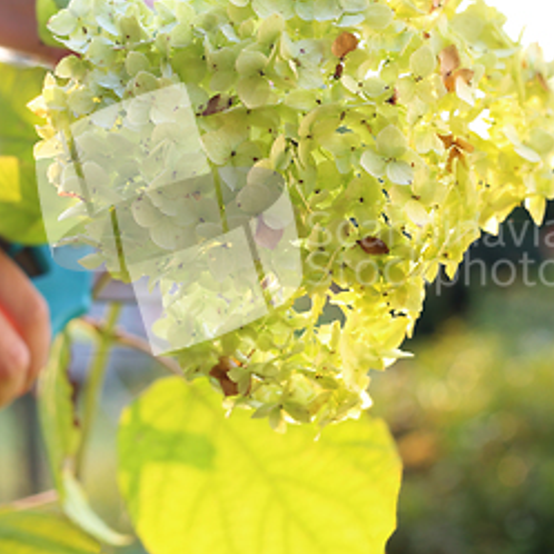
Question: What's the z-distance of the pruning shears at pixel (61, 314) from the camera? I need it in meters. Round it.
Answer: 0.50 meters

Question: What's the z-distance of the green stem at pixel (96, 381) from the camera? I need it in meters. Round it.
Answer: 0.52 meters

